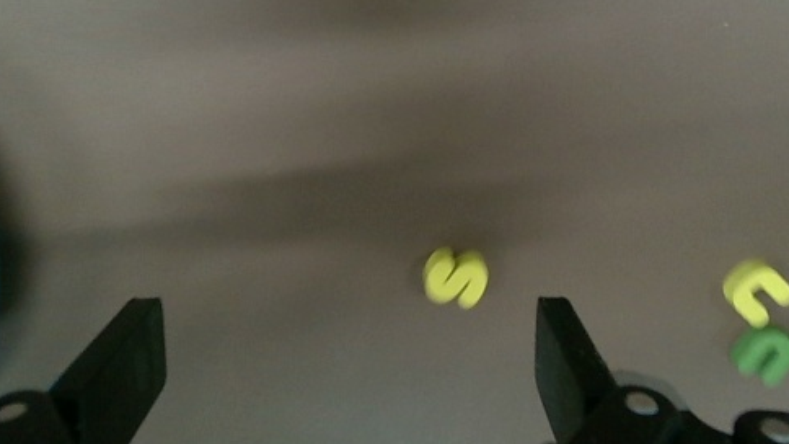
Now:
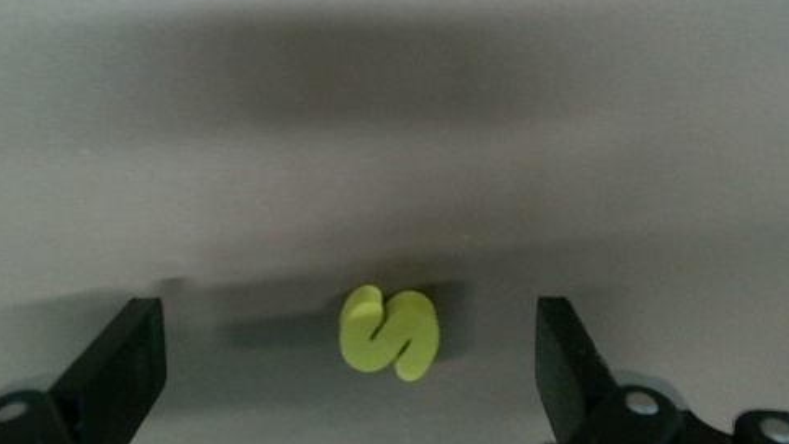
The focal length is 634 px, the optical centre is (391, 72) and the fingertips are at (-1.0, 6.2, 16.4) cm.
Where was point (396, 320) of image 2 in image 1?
[461, 269]
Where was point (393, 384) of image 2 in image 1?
[456, 311]
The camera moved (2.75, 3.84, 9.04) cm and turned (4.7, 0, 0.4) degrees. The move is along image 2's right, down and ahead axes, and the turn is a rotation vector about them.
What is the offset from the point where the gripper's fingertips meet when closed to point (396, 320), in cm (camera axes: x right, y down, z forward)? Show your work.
Match in image 1: (461, 269)
Lens distortion: small
With the camera's turn undone = (461, 269) rotated by (-4.7, 0, -0.4) degrees = (465, 327)
Disparity in x = 465 - 396 = 69 px
Pixels from centre = 465 - 391 = 74 px
Depth = (focal length × move right - pixels from centre × move ahead) / disparity = (634 × 2.75 - 74 × 9.04) / 69 = (1743.5 - 668.96) / 69 = 1074.54 / 69 = 15.6 cm
Right of the camera = (x - centre x) × depth / focal length = (396 - 391) × 15.6 / 634 = 0.1 cm
Down from the camera = (y - centre y) × depth / focal length = (320 - 72) × 15.6 / 634 = 6.1 cm
From the fingertips = (right, down, depth) - fingertips = (0.1, 6.1, 15.6) - (-1.0, 6.2, 16.4) = (1.1, -0.1, -0.8) cm
Between the fingers? yes
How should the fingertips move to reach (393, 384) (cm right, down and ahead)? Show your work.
Match in image 1: (456, 311)
Lens distortion: small
With the camera's turn undone = (456, 311) rotated by (-4.7, 0, -0.4) degrees = (460, 372)
Disparity in x = 460 - 393 = 67 px
Pixels from centre = 460 - 391 = 69 px
Depth = (focal length × move right - pixels from centre × move ahead) / disparity = (634 × 2.75 - 69 × 9.04) / 67 = (1743.5 - 623.76) / 67 = 1119.74 / 67 = 16.7 cm
Right of the camera = (x - centre x) × depth / focal length = (393 - 391) × 16.7 / 634 = 0.1 cm
Down from the camera = (y - centre y) × depth / focal length = (384 - 72) × 16.7 / 634 = 8.2 cm
From the fingertips = (right, down, depth) - fingertips = (0.1, 8.2, 16.7) - (-1.0, 6.2, 16.4) = (1.1, 2.0, 0.3) cm
Between the fingers? no
